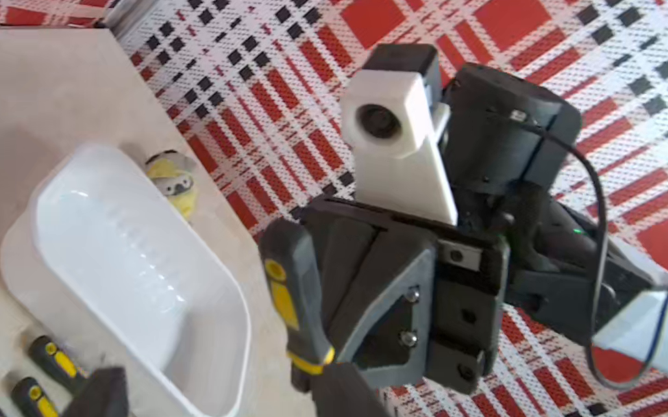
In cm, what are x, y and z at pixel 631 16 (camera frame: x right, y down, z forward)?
(38.0, -24.5, 69.0)

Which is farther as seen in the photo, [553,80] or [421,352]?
[553,80]

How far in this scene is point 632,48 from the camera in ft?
2.307

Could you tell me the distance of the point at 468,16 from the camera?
700mm

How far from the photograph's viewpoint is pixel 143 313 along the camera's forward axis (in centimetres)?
45.5

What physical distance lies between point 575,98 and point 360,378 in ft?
2.394

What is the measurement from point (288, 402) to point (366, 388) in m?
0.565

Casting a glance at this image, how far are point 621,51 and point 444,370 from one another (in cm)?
61.5

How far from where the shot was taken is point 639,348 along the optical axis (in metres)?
0.378

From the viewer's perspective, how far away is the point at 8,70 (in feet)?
1.391

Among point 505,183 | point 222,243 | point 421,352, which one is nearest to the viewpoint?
point 421,352

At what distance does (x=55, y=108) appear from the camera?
0.466 metres

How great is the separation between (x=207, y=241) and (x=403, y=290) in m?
0.449

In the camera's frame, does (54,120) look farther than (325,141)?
No

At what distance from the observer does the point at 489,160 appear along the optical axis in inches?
11.78

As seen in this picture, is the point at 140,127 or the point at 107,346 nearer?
the point at 107,346

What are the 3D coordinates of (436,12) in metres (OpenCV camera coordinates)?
(0.146, -0.272, 0.700)

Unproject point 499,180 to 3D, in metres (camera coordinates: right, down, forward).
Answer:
(0.092, -0.019, 0.303)

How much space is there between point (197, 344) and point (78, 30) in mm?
440

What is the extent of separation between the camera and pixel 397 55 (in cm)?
22.6

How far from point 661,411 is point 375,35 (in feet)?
2.208

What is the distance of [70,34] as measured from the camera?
0.557 metres

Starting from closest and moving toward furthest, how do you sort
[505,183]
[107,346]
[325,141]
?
1. [505,183]
2. [107,346]
3. [325,141]
